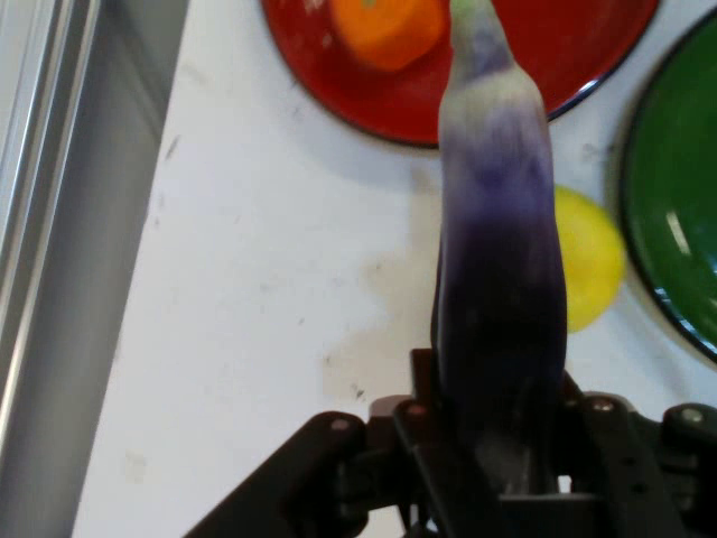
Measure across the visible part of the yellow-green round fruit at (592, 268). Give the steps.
True span ≈ 6.0 cm
Endpoints: (585, 198), (598, 315)
Span in pixels = √((598 - 585)² + (315 - 198)²) = 118 px
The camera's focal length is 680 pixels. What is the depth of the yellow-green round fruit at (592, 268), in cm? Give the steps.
Distance from the camera = focal length · true span / span in pixels = 680 · 6.0 / 118 = 34.6 cm
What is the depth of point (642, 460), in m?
0.111
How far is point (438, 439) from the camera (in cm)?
12.1
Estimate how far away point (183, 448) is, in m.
0.474
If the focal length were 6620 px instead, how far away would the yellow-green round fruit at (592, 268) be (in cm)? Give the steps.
Distance from the camera = focal length · true span / span in pixels = 6620 · 6.0 / 118 = 336.6 cm
